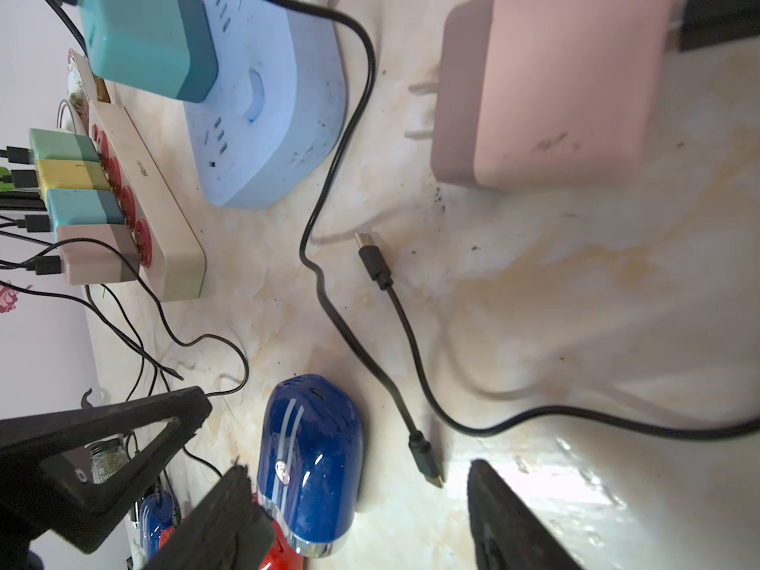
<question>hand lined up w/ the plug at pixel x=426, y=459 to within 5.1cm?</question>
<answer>yes</answer>
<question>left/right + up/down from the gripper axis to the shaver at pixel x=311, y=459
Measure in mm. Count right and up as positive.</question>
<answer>[-21, -39]</answer>
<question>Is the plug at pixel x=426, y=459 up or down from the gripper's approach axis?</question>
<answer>down</answer>
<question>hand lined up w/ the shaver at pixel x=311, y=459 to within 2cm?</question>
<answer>no</answer>
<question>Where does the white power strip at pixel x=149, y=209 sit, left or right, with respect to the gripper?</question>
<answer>left</answer>
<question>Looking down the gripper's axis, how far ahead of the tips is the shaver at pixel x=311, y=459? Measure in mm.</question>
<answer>39</answer>
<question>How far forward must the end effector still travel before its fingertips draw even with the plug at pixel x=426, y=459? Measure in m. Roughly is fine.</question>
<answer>0.03</answer>
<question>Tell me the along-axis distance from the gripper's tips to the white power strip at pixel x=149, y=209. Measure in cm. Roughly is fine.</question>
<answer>21</answer>
